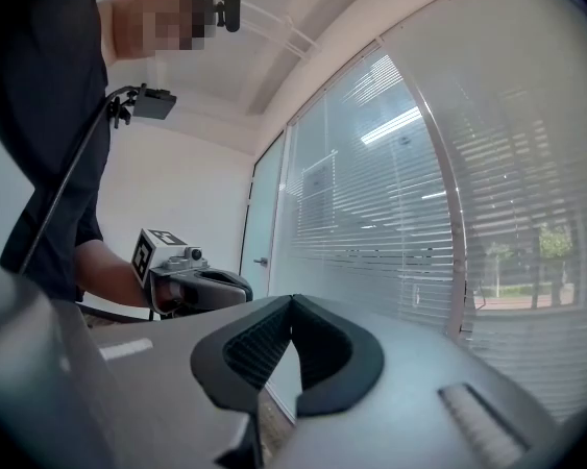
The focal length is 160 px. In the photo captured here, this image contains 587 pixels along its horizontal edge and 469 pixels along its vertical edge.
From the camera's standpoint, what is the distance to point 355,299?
21.15 inches

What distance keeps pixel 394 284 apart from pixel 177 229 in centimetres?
187.6

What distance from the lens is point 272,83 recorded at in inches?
61.59

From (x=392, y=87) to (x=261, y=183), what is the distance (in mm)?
1375

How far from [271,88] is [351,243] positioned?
91.71 inches

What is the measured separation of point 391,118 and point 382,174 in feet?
0.782

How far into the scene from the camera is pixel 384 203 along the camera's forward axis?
49.0cm

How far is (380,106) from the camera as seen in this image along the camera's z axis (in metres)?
0.491

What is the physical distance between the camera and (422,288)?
35.3 centimetres

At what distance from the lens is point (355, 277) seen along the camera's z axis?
0.554 metres

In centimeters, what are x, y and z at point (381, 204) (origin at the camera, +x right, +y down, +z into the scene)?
(30.4, -9.9, 50.1)

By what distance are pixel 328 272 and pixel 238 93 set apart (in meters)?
2.534

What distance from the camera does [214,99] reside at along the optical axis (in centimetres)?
166.9

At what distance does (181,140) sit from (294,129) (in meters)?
1.442

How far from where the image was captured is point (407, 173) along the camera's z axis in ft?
1.375

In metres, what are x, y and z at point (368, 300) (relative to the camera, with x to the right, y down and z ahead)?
(0.251, 0.228, 0.492)

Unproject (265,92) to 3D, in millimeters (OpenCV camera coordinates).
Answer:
(-401, -1972, 1689)

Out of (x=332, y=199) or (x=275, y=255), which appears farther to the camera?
(x=275, y=255)

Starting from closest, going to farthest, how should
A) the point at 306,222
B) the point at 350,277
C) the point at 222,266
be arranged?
the point at 350,277
the point at 306,222
the point at 222,266

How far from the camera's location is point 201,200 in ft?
5.292

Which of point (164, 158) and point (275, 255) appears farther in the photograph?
point (164, 158)

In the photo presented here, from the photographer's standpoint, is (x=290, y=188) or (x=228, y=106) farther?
(x=228, y=106)

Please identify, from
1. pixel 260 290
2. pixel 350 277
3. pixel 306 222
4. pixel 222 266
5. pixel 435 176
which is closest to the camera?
pixel 435 176
